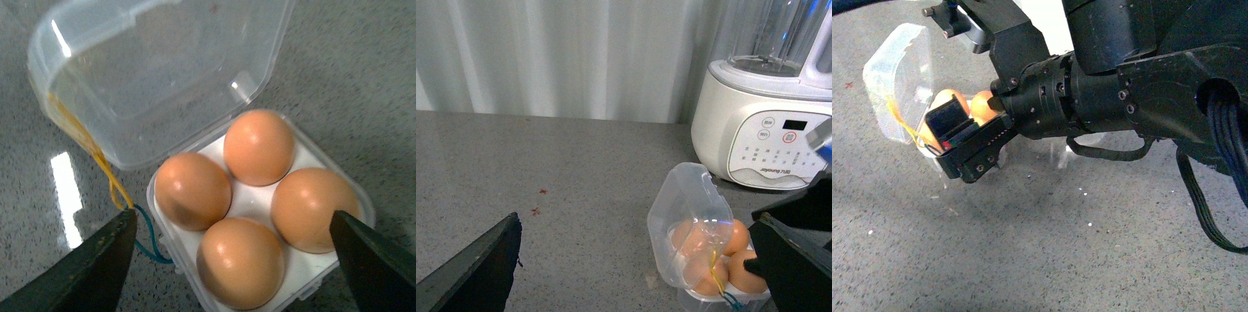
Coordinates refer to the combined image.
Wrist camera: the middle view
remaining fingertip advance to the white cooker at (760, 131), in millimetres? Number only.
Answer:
294
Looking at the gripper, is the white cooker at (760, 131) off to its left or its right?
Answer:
right
